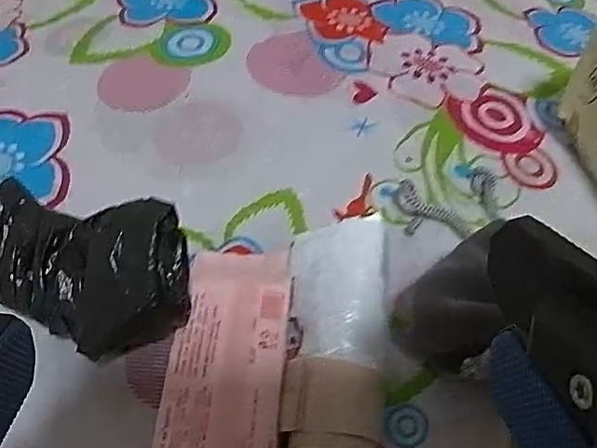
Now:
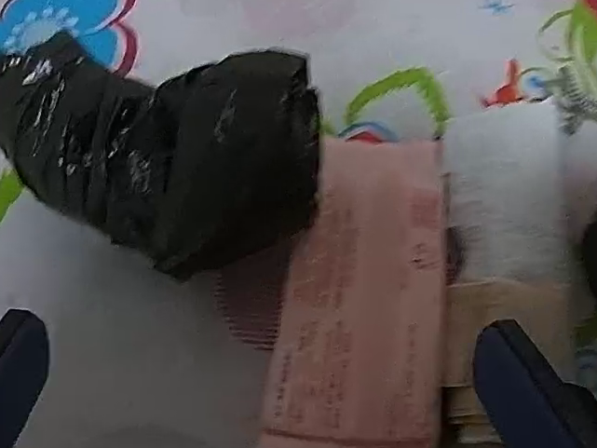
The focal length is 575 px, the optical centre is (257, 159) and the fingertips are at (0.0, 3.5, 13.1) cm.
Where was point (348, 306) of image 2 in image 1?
[211, 376]
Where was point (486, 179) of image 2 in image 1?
[317, 283]
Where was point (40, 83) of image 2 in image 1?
out of view
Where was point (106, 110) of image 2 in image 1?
[42, 239]
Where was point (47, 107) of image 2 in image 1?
[1, 237]
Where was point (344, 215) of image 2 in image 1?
[212, 311]
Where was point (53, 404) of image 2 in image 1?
out of view
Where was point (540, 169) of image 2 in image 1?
[358, 275]
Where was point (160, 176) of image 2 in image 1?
[78, 289]
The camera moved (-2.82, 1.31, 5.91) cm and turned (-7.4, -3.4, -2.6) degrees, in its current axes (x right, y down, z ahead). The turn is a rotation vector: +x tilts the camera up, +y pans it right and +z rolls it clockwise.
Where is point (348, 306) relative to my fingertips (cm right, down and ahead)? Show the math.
In image 1: (211, 376)
Lens distortion: small
With the camera's turn undone = (211, 376) rotated by (7.4, 3.4, 2.6) degrees = (239, 293)
Shift in x = 239 − 348 = -109 px
Pixels from centre = 239 − 257 = -18 px
Depth = (focal length × move right − pixels from centre × move ahead) ÷ shift = (575 × (-2.82) − (-18) × 5.91) ÷ (-109) = (-1621.5 − (-106.38)) ÷ (-109) = -1515.12 ÷ (-109) = 13.9 cm
Right of the camera ≈ 2.3 cm
Down from the camera ≈ 3.7 cm
Offset = (right, down, depth) − fingertips = (2.3, 3.7, 13.9) − (0.0, 3.5, 13.1) = (2.3, 0.2, 0.8) cm
Between the fingers? maybe
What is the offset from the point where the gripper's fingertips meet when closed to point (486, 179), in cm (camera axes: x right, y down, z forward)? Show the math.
In image 1: (317, 283)
Lens distortion: too large to triangulate
Depth by eye ≈ 14.5 cm
Right of the camera ≈ 6.1 cm
Down from the camera ≈ 0.5 cm
Offset = (right, down, depth) − fingertips = (6.1, 0.5, 14.5) − (0.0, 3.5, 13.1) = (6.1, -3.0, 1.4) cm
Between the fingers? no
